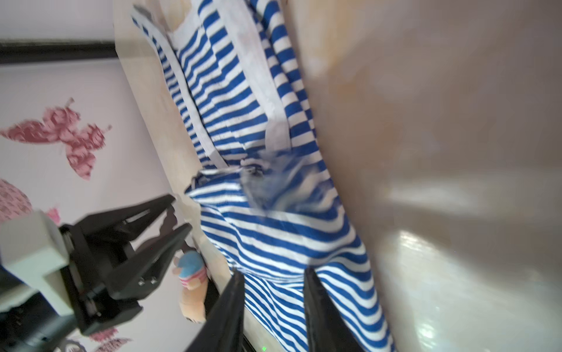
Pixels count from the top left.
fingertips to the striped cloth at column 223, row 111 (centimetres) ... 13
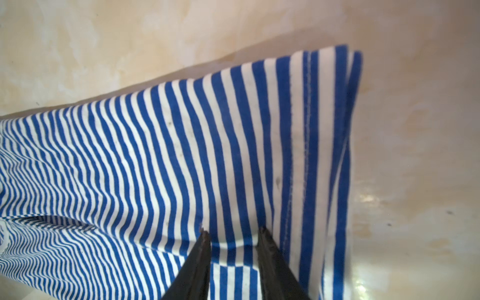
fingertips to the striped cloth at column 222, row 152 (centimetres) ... 5
